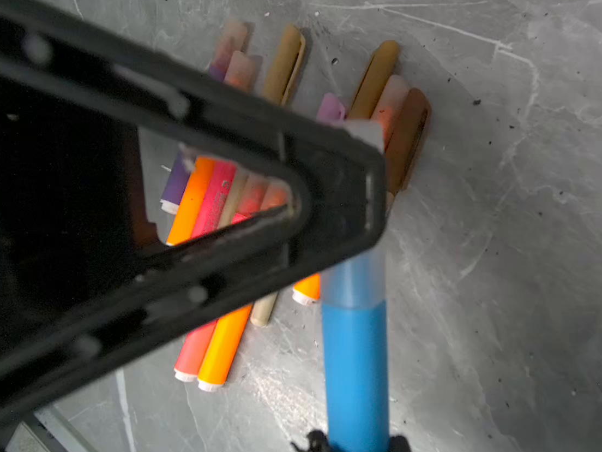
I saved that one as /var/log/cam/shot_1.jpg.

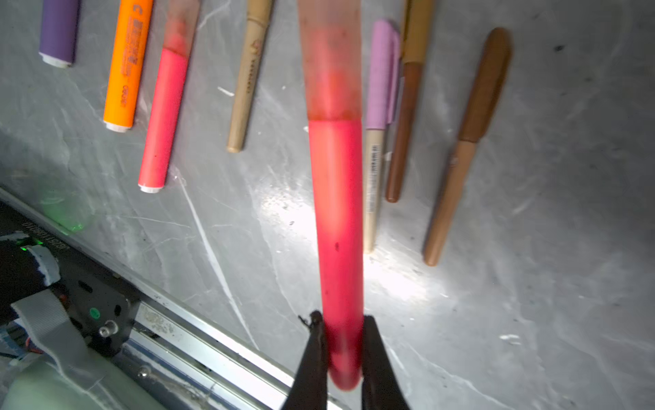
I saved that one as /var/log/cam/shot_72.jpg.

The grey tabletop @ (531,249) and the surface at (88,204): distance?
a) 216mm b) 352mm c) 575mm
b)
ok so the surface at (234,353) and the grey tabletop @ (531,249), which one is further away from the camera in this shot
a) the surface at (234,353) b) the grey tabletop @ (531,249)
a)
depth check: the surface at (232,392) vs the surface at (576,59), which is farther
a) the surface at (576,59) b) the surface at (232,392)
b)
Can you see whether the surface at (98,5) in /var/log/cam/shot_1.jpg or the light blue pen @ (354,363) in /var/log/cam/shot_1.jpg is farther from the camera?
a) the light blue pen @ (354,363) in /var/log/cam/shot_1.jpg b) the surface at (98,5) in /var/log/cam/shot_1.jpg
b)
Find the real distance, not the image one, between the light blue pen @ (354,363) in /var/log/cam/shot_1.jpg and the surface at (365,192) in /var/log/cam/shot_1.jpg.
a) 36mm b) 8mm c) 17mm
a)
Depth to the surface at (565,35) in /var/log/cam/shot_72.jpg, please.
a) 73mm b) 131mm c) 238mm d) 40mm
b)
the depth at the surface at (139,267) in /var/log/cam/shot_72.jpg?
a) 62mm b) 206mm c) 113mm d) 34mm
b)
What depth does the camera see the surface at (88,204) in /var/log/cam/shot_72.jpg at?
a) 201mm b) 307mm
a)
